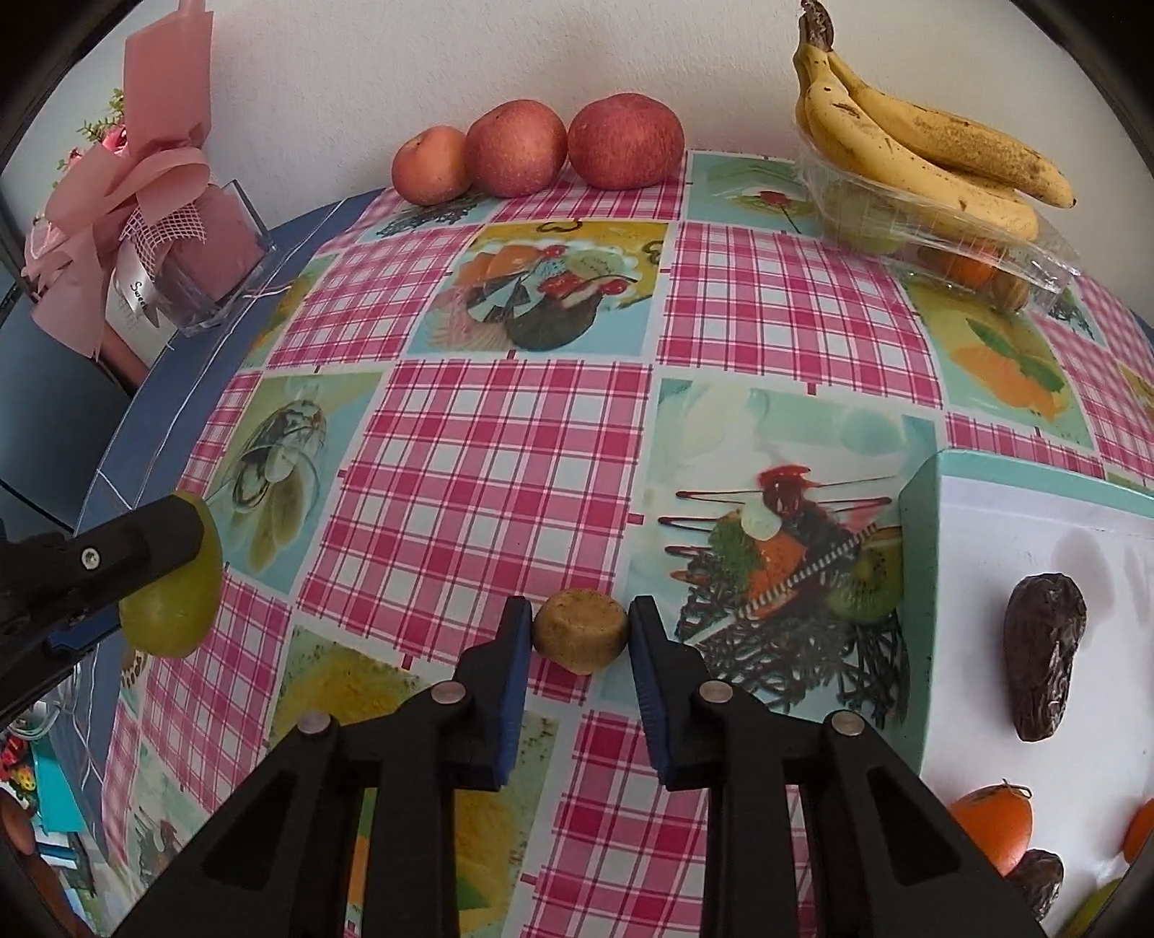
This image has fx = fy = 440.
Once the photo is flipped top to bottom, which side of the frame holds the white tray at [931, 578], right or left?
right
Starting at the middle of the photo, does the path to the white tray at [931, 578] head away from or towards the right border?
towards
